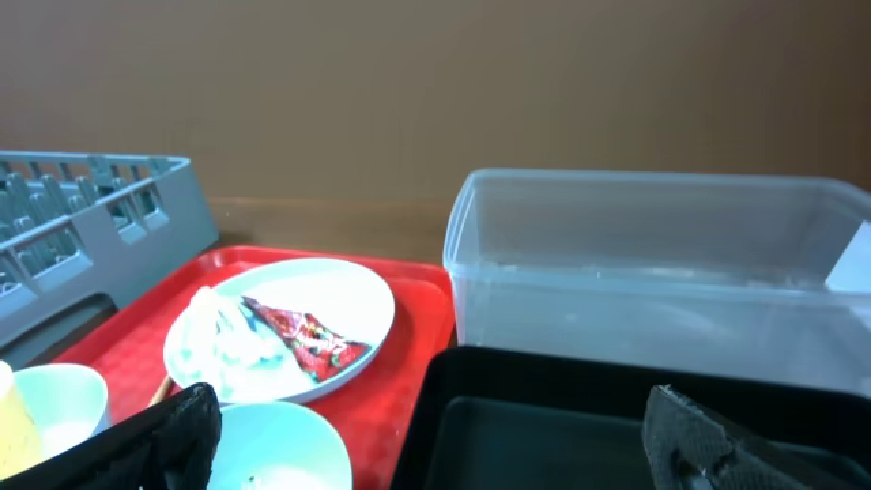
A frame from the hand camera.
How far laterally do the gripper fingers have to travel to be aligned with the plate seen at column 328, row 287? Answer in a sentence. Centering the tool tip on the plate seen at column 328, row 287 calls for a sideways translation of 10.2 cm left.
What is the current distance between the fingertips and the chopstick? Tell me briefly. Distance from the fingertips to the chopstick: 32.2 cm.
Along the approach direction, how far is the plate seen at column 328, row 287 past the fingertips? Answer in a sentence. The remaining forward travel before the fingers are even with the plate seen at column 328, row 287 is 30.1 cm.
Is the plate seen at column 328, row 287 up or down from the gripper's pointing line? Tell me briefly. Move the gripper down.
